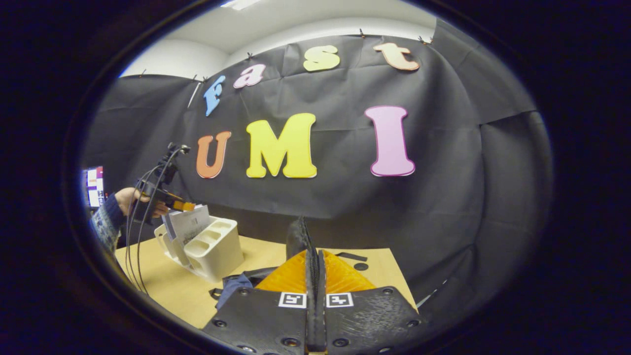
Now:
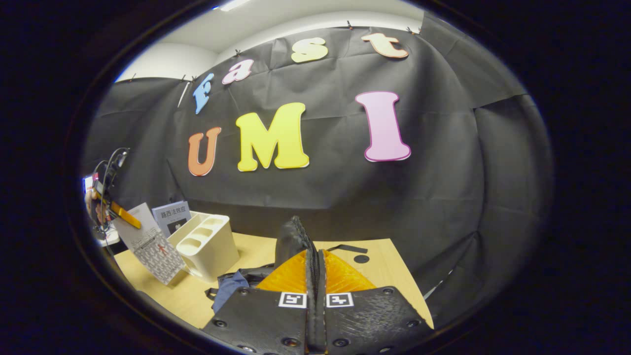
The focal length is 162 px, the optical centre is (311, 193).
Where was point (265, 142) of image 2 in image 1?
[275, 150]
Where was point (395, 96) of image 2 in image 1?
[404, 112]
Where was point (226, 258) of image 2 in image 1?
[231, 260]
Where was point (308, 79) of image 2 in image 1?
[319, 89]
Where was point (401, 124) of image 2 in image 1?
[407, 141]
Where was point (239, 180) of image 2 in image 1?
[247, 185]
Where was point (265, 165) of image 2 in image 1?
[273, 173]
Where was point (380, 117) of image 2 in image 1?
[387, 133]
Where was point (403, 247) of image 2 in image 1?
[401, 257]
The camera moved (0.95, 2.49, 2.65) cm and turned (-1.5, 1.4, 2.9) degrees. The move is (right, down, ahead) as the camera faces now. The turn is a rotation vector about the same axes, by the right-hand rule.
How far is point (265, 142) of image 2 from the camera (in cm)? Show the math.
Match in image 1: (275, 150)
Lens distortion: too large to triangulate
Depth by eye ≈ 62.7 cm
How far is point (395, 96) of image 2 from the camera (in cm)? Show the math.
Match in image 1: (404, 112)
Lens distortion: too large to triangulate
Depth by eye ≈ 42.5 cm
